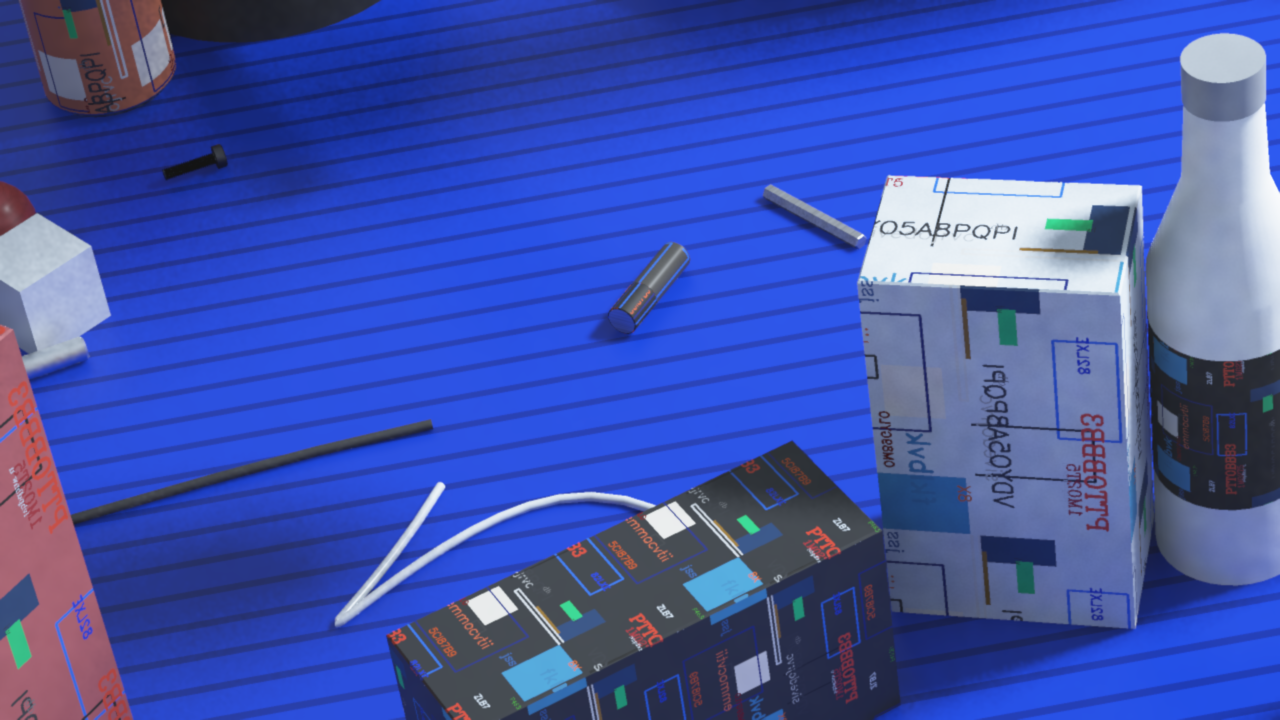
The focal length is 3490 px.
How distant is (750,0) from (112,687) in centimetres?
53.5

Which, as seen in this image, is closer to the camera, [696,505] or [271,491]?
[696,505]

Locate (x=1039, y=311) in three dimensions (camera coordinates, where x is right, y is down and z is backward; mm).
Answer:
(144, -17, -1260)

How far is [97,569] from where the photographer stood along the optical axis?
1454mm

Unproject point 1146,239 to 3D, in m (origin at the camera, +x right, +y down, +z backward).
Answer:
(0.223, -0.053, -1.536)

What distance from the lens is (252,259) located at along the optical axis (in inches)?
63.16

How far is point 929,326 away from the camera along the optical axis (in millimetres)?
1276

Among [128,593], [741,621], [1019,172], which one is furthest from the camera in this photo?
[1019,172]

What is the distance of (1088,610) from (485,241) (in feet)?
1.230

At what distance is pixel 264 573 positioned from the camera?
1440 millimetres

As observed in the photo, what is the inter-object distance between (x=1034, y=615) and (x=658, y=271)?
0.881 feet

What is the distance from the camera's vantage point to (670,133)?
1639mm

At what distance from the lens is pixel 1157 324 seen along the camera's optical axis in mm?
1304

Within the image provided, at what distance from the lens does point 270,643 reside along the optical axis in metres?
1.407

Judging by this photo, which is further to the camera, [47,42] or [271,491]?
[47,42]

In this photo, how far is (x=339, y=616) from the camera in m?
1.409

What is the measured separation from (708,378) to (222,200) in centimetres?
27.9
